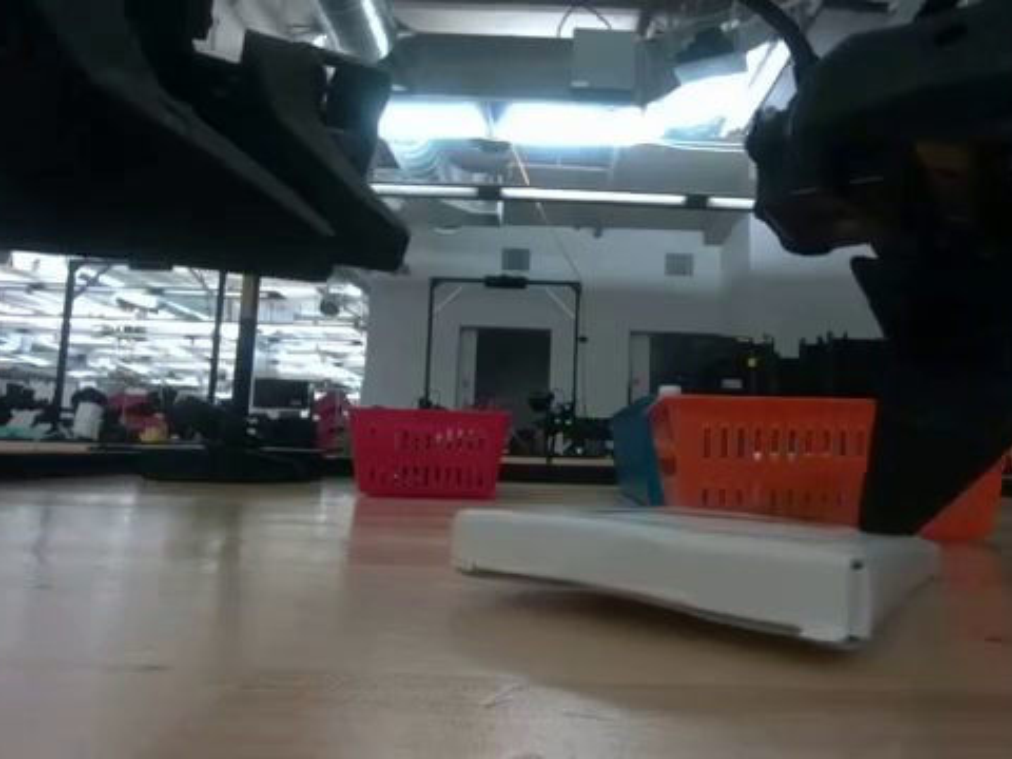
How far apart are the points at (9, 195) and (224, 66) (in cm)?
7.6
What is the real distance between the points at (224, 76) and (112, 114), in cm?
6.8
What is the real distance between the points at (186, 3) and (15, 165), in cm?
7.7
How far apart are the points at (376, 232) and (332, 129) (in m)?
0.10
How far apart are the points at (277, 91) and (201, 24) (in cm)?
3.8
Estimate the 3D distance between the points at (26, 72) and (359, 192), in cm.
6.8
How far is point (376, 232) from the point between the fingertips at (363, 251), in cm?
1.2
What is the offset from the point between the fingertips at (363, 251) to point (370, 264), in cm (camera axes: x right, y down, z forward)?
-0.2, 0.1, 1.3
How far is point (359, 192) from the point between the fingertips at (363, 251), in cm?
2.2
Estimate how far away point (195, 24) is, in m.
0.20
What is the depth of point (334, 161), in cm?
18.1
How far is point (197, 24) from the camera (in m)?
0.20
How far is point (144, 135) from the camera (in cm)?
14.3
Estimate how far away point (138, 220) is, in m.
0.15
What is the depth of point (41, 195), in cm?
15.1
